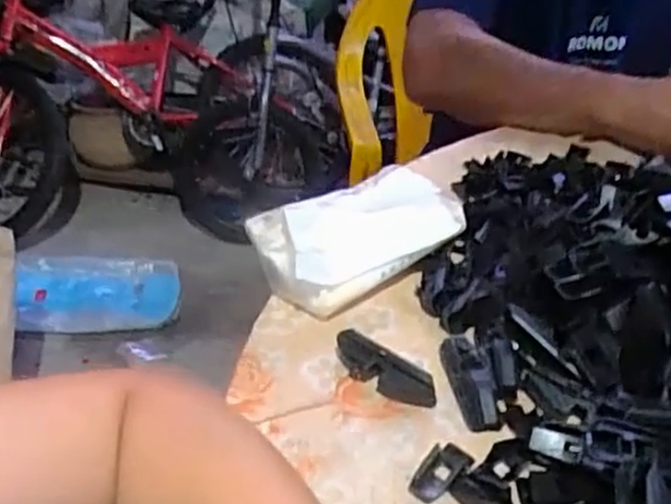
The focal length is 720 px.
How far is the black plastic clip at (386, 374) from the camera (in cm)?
43.5
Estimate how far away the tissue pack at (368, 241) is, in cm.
50.7
